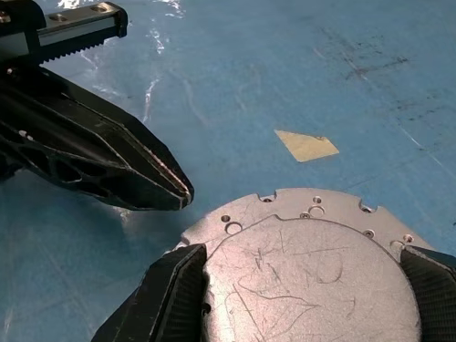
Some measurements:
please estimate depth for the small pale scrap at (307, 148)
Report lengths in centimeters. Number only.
19.2
